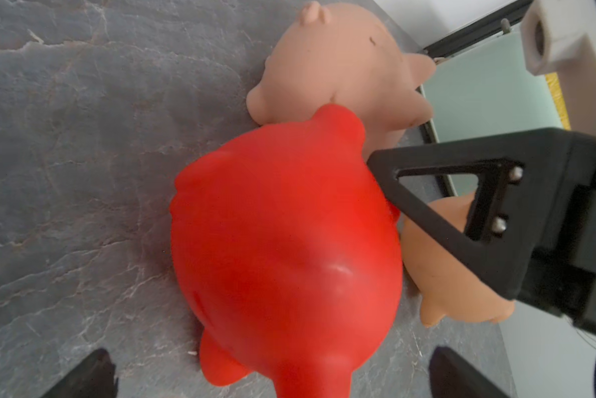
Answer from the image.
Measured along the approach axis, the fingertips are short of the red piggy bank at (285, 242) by 31 mm.
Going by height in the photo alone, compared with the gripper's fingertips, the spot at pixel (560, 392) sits lower.
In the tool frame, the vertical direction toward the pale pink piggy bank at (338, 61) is up.
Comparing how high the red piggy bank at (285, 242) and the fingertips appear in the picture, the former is higher.
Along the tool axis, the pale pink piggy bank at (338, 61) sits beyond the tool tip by 149 mm.
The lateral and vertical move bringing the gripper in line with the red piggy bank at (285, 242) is 5 mm to the right and 11 mm up.
